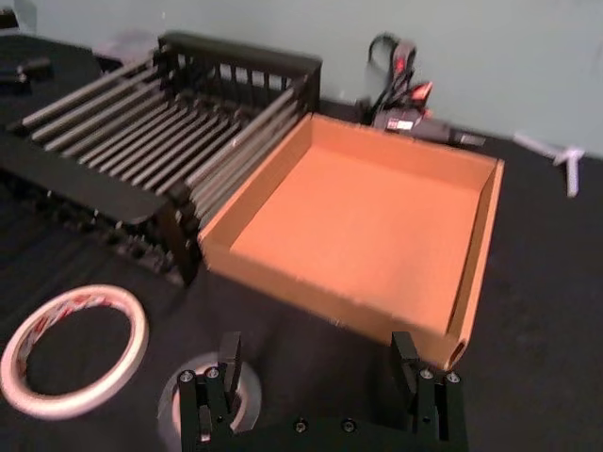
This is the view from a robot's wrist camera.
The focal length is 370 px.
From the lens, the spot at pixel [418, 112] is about 16.2 inches away.
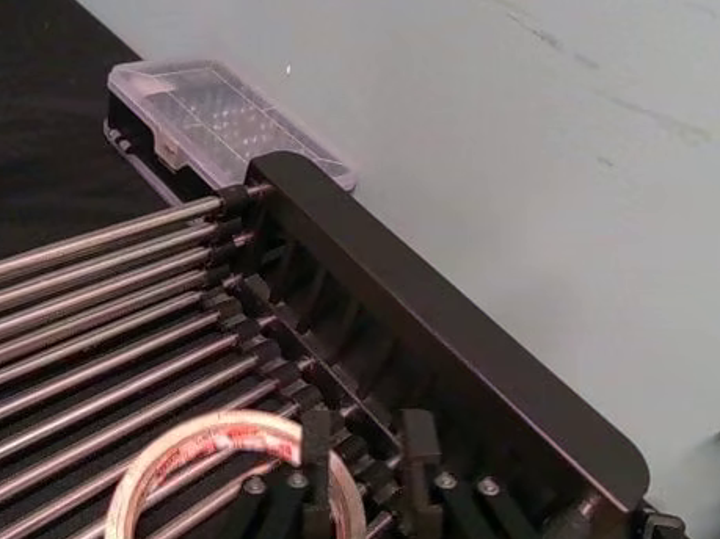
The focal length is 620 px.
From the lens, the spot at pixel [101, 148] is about 16.2 inches away.
